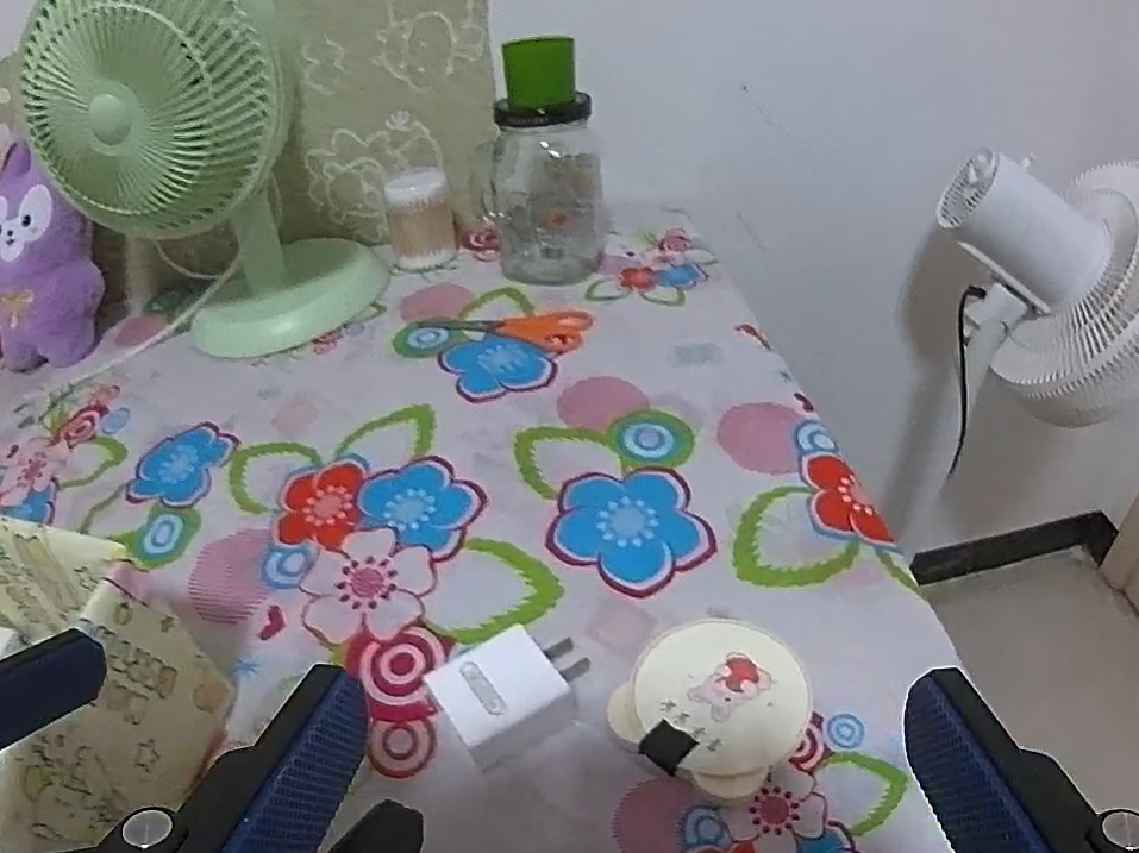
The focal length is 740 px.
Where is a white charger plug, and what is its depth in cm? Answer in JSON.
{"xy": [511, 694], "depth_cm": 26.0}
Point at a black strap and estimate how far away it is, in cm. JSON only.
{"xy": [667, 746], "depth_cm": 26.0}
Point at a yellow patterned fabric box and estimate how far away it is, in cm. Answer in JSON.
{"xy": [47, 614], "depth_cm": 25.0}
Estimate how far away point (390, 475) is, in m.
0.39
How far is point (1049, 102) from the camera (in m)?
0.65
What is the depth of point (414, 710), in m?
0.28
